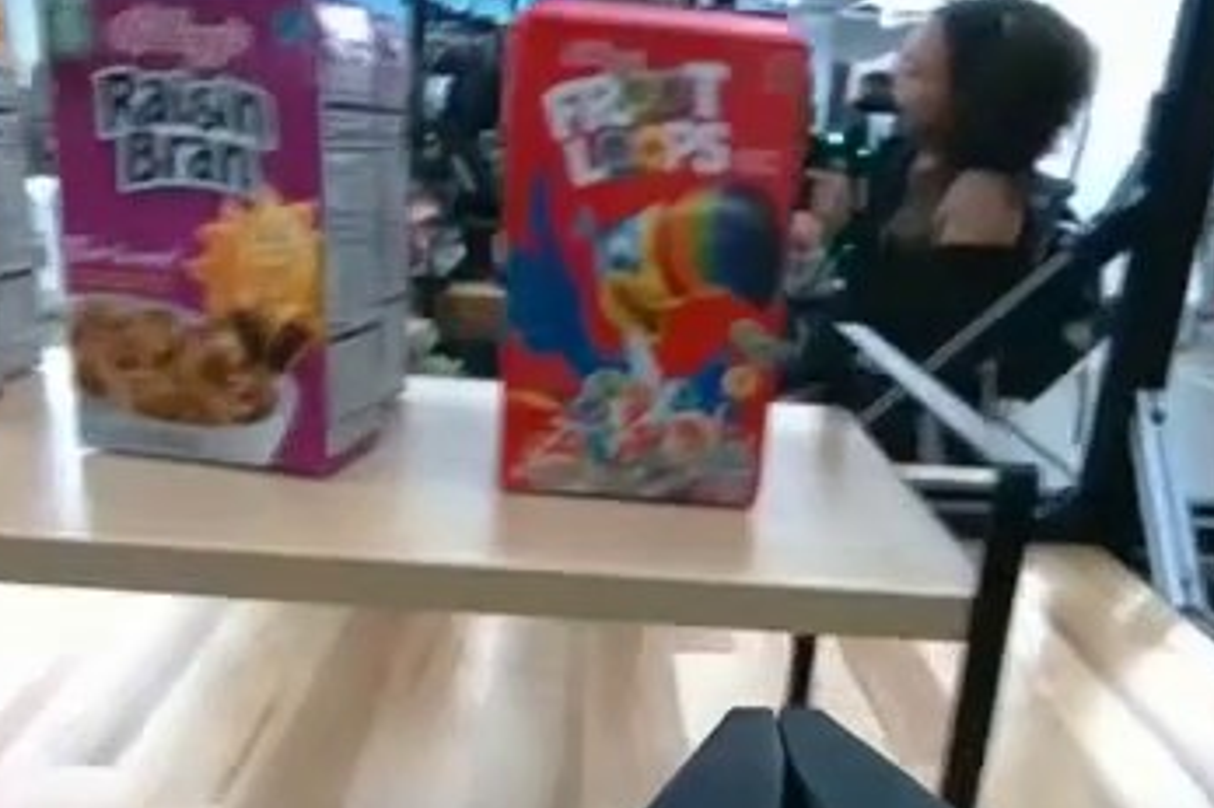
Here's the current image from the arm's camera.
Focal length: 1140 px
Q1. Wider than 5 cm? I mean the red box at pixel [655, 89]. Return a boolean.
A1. true

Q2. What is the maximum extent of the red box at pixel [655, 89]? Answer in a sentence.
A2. It comes to about 12.3 cm.

